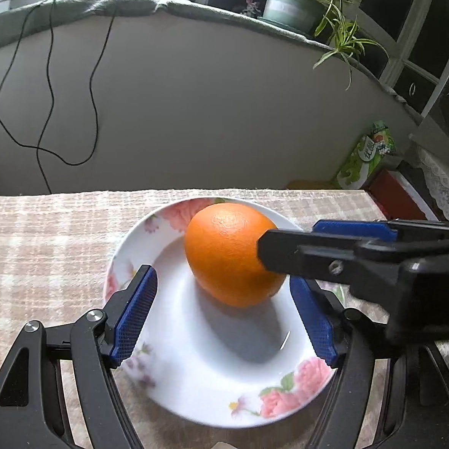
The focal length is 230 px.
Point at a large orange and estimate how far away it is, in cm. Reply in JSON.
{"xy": [228, 255], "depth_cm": 13.3}
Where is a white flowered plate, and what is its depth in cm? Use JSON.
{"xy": [213, 377], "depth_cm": 12.2}
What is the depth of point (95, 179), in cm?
51.1
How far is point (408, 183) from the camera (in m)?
0.699
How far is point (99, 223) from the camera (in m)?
0.189
